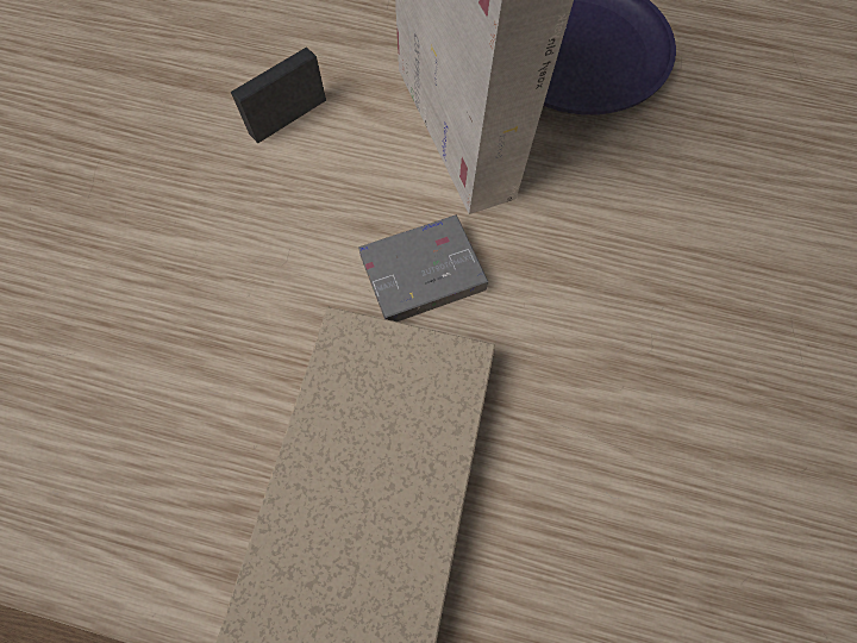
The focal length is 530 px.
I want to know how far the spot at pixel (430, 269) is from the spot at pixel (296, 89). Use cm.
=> ~16.2 cm
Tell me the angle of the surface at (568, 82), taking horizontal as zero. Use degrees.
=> ~0 deg
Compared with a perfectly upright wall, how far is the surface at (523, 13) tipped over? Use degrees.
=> ~0 deg
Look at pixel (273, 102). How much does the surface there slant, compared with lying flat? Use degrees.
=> ~90 deg
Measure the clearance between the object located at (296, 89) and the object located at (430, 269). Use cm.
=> ~11.9 cm
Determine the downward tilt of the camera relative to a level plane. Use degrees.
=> ~69 deg
